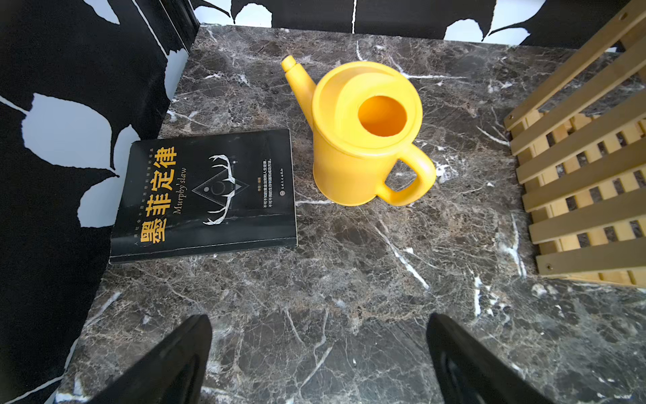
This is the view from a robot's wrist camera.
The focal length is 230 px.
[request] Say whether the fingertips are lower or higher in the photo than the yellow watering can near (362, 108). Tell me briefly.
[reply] The fingertips are lower in the photo.
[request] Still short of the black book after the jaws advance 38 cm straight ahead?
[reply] no
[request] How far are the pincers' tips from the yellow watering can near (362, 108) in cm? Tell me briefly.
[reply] Approximately 16.4 cm.
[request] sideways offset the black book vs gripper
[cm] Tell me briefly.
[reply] 13.2 cm to the left, more or less.
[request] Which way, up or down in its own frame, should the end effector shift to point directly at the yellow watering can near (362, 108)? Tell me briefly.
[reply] You'd move up.
